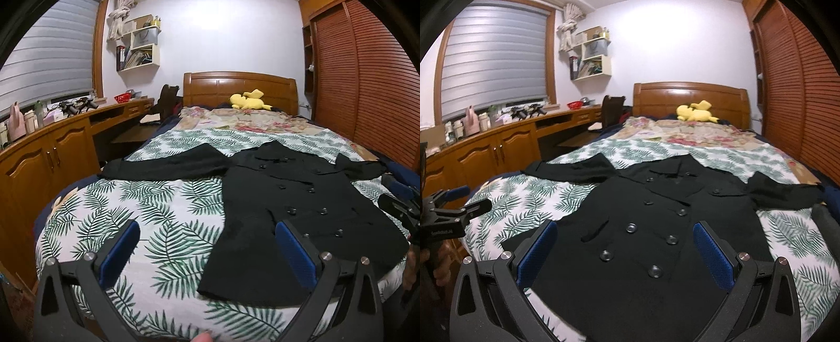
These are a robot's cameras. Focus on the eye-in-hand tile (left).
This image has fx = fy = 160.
the leaf-print bedspread near (136, 207)/the yellow plush toy near (248, 100) farther from lens = The yellow plush toy
the black double-breasted coat near (296, 210) camera range = 337 millimetres
depth of point (335, 223) = 267 millimetres
distant one of point (140, 254), point (219, 303) = Point (140, 254)
